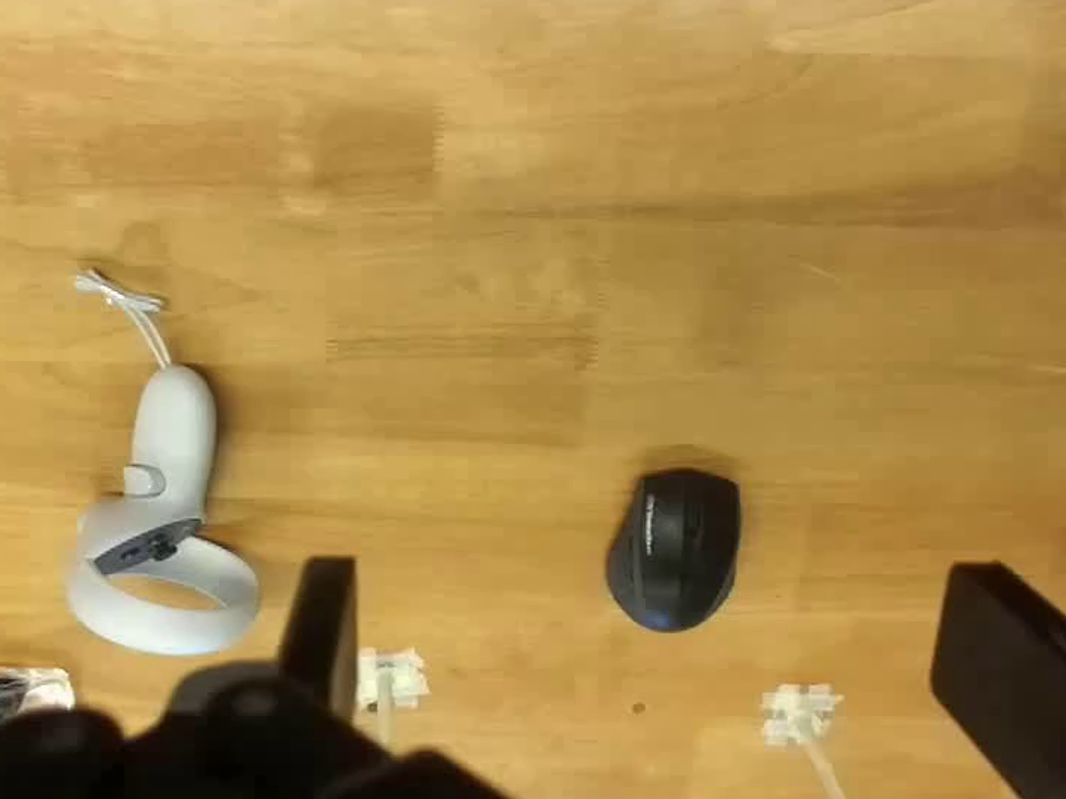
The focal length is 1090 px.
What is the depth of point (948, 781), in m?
0.695
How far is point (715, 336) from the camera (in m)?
0.542
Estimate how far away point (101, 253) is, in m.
0.515
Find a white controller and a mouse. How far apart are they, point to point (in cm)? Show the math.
White controller: pixel (173, 446), depth ≈ 53.6 cm
Mouse: pixel (677, 551), depth ≈ 56.9 cm
Gap across the image ≈ 26.1 cm
Depth gap = 56.9 - 53.6 = 3.3 cm
Straight-line distance = √(gap across the image² + depth gap²) = √(26.1² + 3.3²) = 26.3 cm
